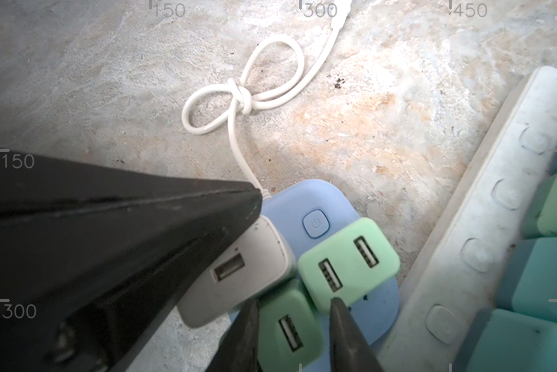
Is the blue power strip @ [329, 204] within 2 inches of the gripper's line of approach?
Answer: Yes
